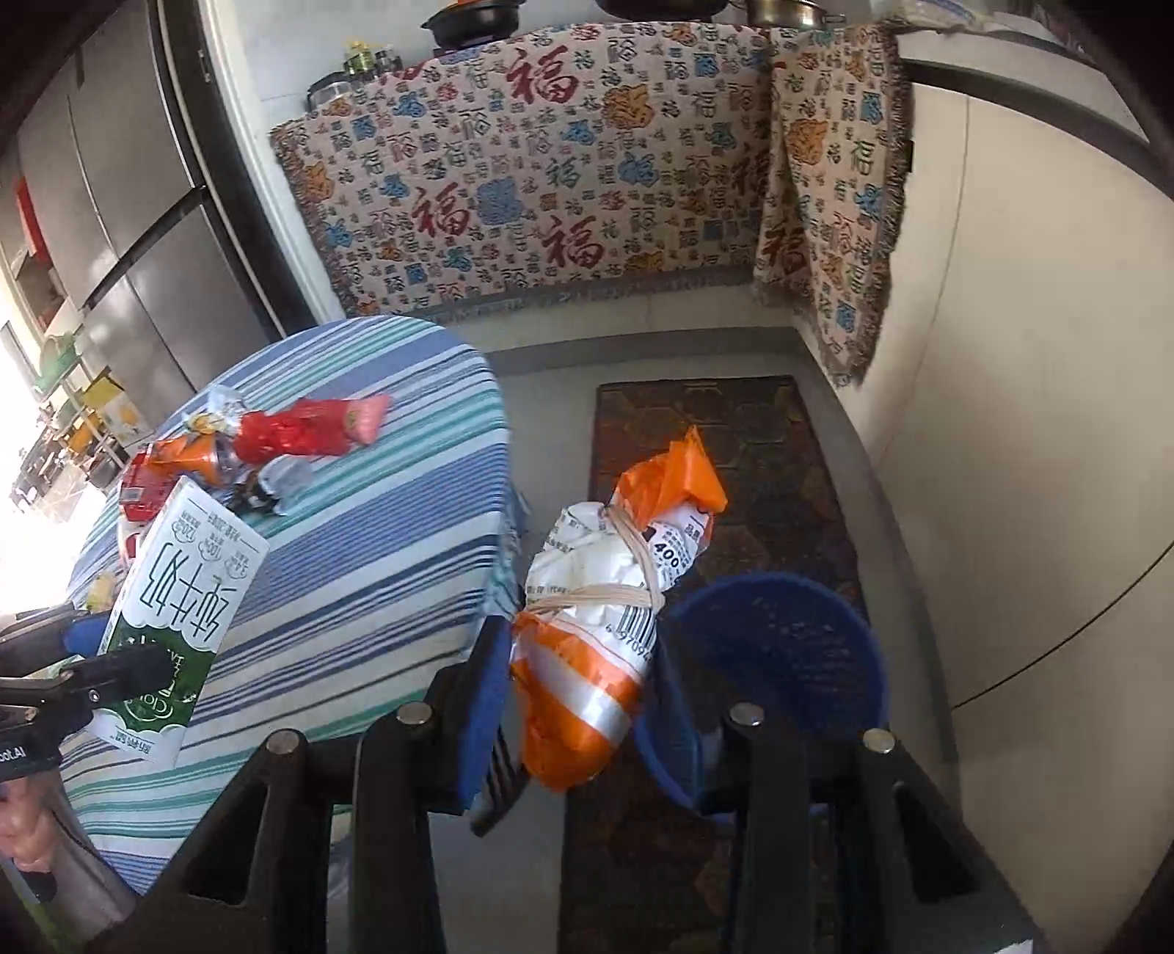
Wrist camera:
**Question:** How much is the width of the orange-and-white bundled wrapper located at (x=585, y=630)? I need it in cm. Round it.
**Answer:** Around 3 centimetres across.

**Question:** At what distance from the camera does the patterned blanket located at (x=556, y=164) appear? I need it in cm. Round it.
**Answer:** Looks like 63 centimetres.

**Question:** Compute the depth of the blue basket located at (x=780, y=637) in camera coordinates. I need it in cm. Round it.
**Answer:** Its depth is about 48 centimetres.

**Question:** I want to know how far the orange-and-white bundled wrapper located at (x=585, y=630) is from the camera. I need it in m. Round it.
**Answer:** Close to 0.10 metres.

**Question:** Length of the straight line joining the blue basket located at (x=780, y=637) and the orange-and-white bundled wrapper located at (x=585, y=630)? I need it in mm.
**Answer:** About 474 millimetres apart.

